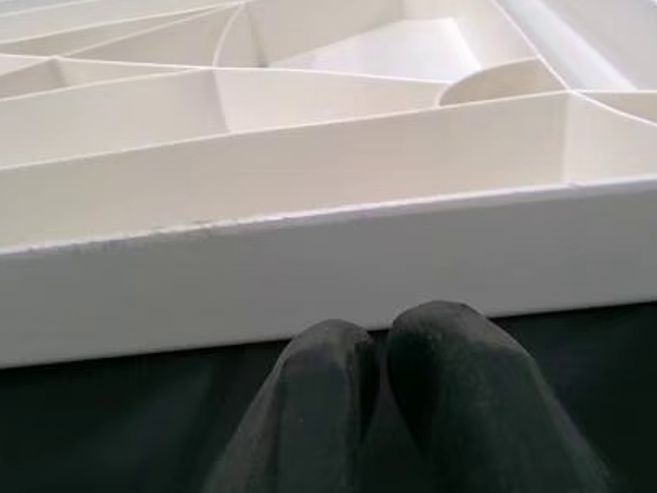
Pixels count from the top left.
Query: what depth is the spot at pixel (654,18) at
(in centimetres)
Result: 21.0 cm
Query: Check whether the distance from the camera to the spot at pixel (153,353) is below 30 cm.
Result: yes
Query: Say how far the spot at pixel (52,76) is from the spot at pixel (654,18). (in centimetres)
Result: 21.0 cm
